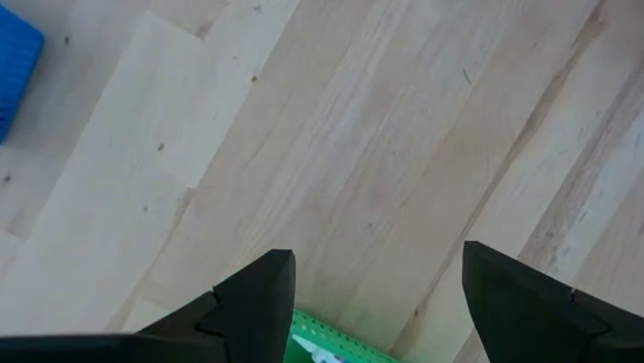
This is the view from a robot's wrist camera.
Prompt: I'd like the distance from the camera to the point at (122, 22).
Response: Approximately 28.3 cm.

Prompt: Using depth, how far is the point at (625, 262) from the point at (286, 186)?
Response: Estimated: 26.4 cm.

Prompt: How much distance lies between the point at (245, 220) and the point at (122, 22), point to point?
Response: About 16.8 cm apart.

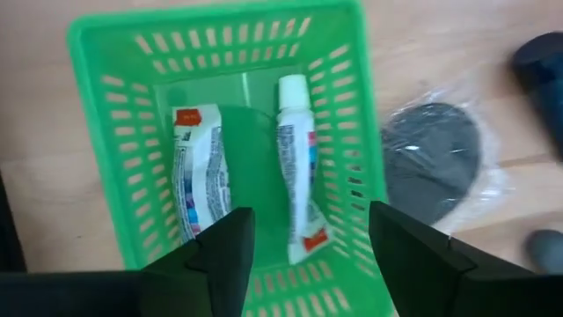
Prompt: I'd like the distance from the camera to the point at (280, 85).
Response: Approximately 16.6 cm.

Prompt: Using depth, how far is the point at (439, 186) from the point at (280, 85)?
Response: Estimated: 12.9 cm.

Prompt: How much distance lies between the point at (456, 230) and the point at (277, 64), point to point?
Response: About 17.6 cm apart.

